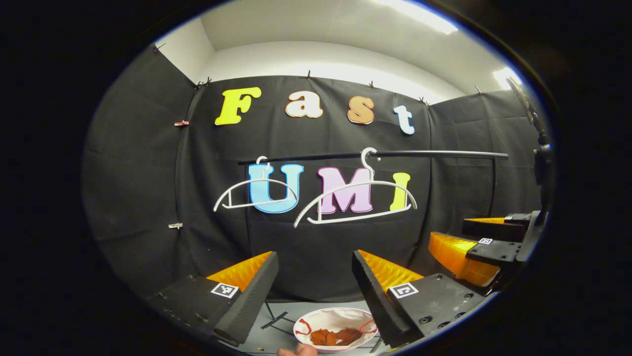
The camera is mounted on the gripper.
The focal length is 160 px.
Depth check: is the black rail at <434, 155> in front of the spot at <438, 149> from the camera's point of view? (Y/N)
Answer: Y
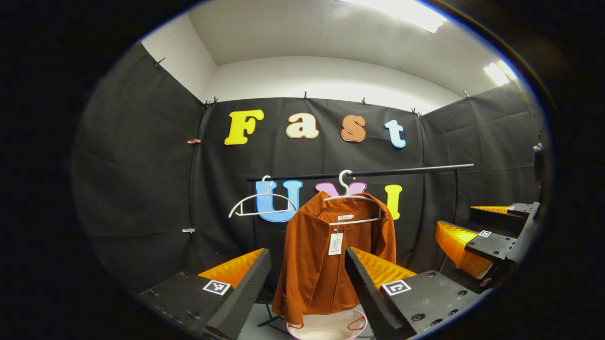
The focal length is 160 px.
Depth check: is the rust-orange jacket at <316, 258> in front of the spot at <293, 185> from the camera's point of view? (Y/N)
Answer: Y
